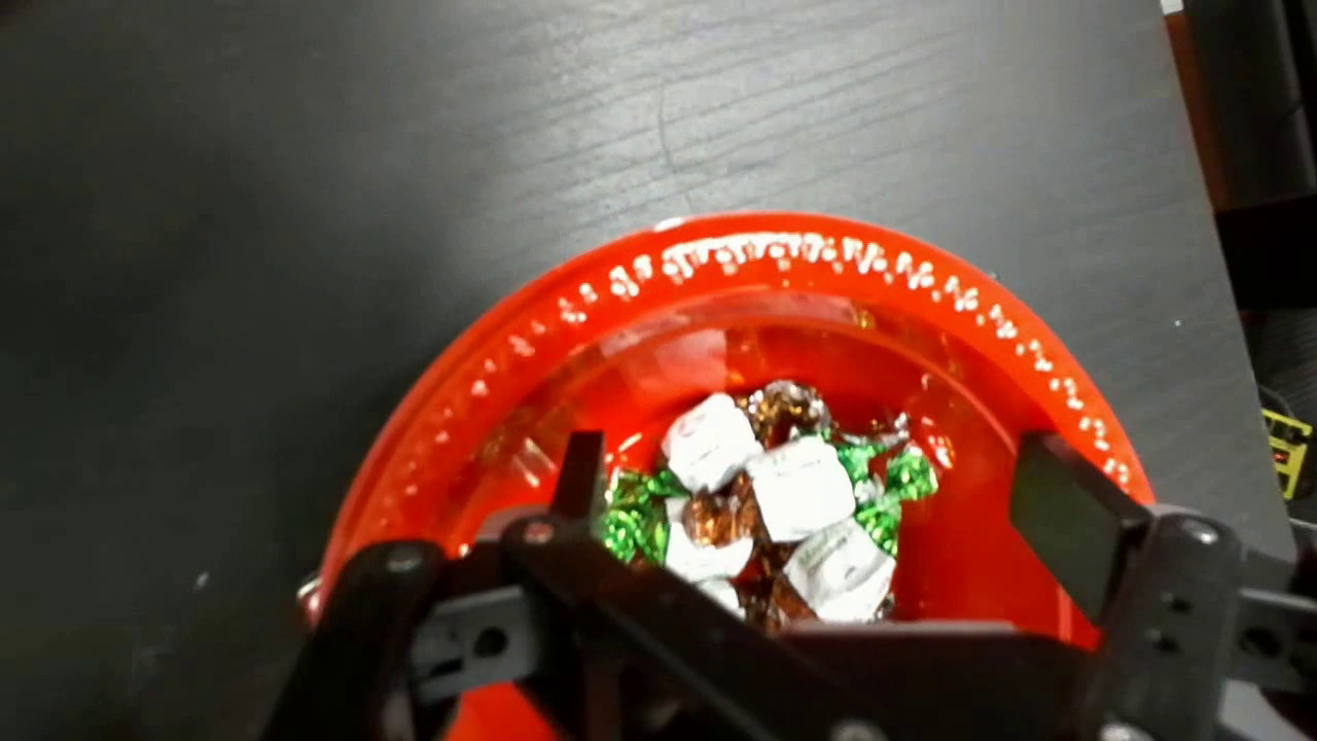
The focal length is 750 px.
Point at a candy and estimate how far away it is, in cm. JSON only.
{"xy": [711, 444], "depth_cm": 18.1}
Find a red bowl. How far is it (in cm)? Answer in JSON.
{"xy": [738, 300], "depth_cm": 14.6}
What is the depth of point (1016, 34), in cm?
21.5
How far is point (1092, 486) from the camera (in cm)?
13.1
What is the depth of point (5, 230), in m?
0.168
